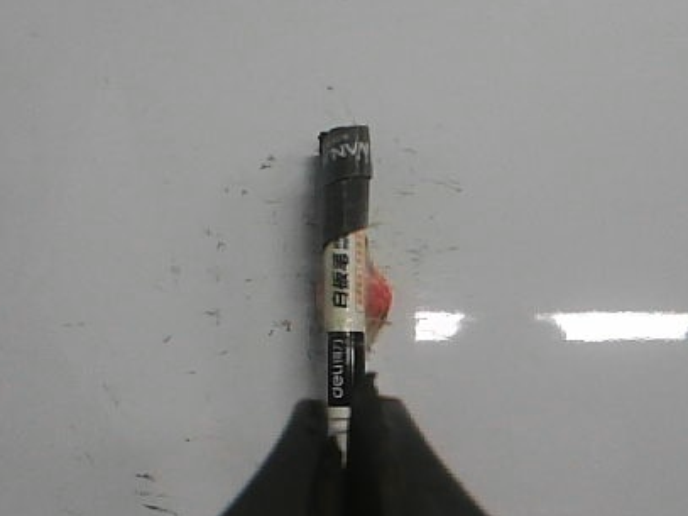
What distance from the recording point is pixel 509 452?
1.104 feet

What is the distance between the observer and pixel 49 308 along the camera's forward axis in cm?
34.3

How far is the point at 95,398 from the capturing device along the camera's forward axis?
13.32 inches

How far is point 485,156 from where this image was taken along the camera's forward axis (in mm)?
351

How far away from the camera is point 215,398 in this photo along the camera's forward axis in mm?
338

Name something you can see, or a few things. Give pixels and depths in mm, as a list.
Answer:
- marker (347, 290): 235 mm
- board (16, 104): 353 mm

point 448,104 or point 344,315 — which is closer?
point 344,315

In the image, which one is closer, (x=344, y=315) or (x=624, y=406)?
(x=344, y=315)

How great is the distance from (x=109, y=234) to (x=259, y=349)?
0.258ft

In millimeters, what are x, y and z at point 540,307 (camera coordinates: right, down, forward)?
(82, 20, 344)

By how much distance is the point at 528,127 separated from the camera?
0.352 meters

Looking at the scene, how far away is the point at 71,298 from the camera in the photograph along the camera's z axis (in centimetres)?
34.3

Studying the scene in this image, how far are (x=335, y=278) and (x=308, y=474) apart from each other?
137 mm

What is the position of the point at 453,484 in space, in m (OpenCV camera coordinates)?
(0.013, 0.026, 0.096)

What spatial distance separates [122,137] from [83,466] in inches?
5.33

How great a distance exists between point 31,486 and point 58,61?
0.176m

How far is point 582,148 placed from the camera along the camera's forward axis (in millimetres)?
352
